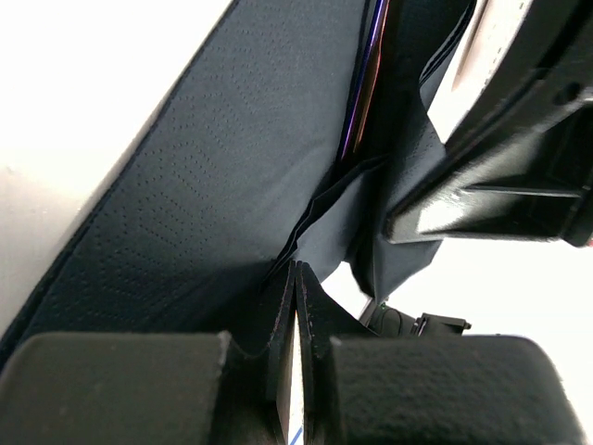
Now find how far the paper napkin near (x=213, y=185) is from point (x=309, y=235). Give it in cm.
about 7.0 cm
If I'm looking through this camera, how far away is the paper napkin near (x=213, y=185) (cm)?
about 9.1 cm
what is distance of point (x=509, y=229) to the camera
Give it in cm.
about 16.4 cm
